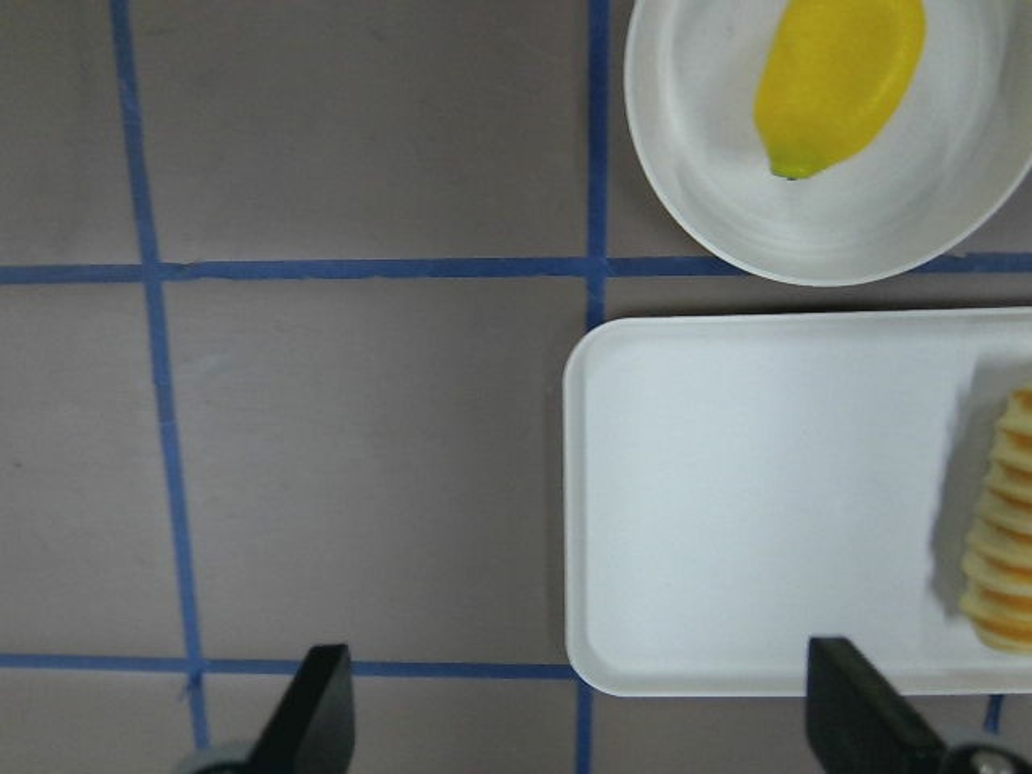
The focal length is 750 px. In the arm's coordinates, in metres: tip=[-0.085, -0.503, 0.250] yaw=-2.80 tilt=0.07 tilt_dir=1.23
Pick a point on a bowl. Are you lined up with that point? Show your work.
Bowl: at (890, 208)
Going straight down, the gripper lands at: (563, 417)
Offset right in the image: about 0.165 m
Offset up in the image: about 0.105 m
Image right, in the arm's axes = (cos(yaw), sin(yaw)) = (cos(-2.80), sin(-2.80)) = (-0.942, -0.335)
Image up, in the arm's axes = (-sin(yaw), cos(yaw)) = (0.335, -0.942)
Move = offset right * image right + offset up * image up = 0.165 * (-0.942, -0.335) + 0.105 * (0.335, -0.942) = (-0.120, -0.154) m
New position = tip + move = (-0.085, -0.503) + (-0.120, -0.154) = (-0.205, -0.657) m
Distance to move = sqrt((-0.120)^2 + (-0.154)^2) = 0.195 m
Lined up (within 0.02 m)? 0.195 >= 0.02, so no
